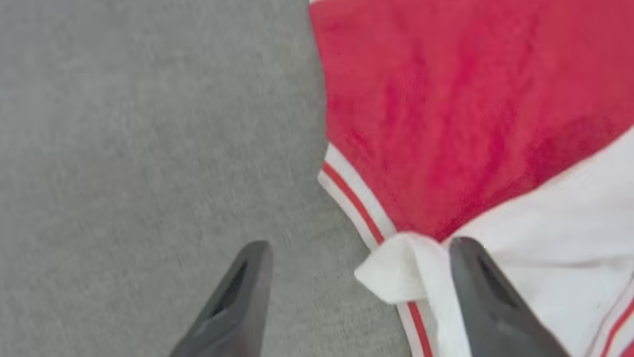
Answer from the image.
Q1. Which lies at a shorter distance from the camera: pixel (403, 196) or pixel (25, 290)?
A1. pixel (403, 196)

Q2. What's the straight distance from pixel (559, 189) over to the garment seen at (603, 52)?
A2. 0.068 m

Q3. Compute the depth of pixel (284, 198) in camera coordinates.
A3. 0.212 m

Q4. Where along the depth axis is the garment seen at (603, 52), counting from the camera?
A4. 0.187 m

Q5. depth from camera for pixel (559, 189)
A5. 0.176 m

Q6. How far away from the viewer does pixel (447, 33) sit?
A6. 0.192 m

